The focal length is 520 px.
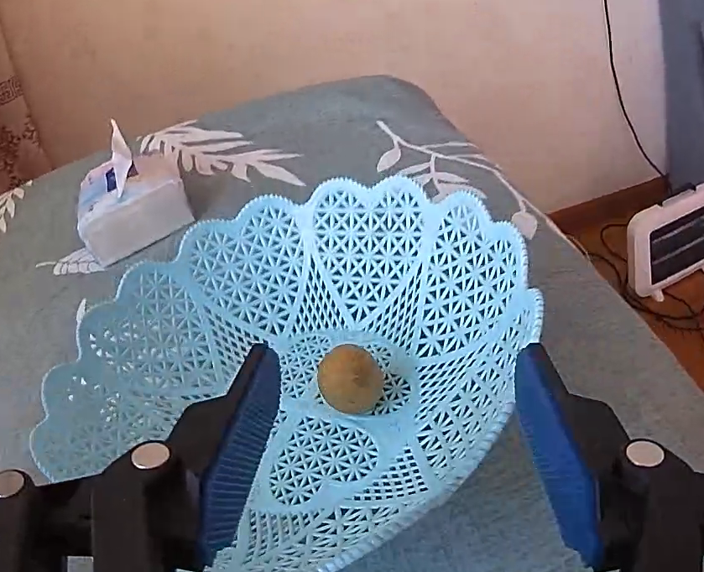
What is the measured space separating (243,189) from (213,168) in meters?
0.081

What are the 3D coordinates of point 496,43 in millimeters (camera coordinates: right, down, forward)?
(352, -595, 1137)

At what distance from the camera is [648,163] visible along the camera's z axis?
1.381 metres

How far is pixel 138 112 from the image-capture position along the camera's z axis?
1.120m

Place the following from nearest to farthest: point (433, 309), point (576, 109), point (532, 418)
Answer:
1. point (532, 418)
2. point (433, 309)
3. point (576, 109)

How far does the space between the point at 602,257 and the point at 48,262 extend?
1343 mm

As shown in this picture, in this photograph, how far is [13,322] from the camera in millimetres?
359

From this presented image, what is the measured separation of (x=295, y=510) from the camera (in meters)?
0.186

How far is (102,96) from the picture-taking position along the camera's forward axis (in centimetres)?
108.2

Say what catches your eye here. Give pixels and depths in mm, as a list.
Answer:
- brown kiwi [349,379]: 201 mm
- small heater [676,243]: 1087 mm

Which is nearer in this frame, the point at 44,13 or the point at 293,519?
the point at 293,519

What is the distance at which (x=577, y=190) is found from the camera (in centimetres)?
139.8

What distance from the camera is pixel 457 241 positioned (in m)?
0.223

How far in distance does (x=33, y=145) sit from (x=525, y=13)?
4.138 feet

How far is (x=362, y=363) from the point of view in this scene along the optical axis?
20.3 centimetres

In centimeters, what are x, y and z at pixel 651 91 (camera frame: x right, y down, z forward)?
(87.3, -55.1, 124.7)

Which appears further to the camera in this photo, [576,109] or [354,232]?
[576,109]

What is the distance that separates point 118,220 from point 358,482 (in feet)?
0.957
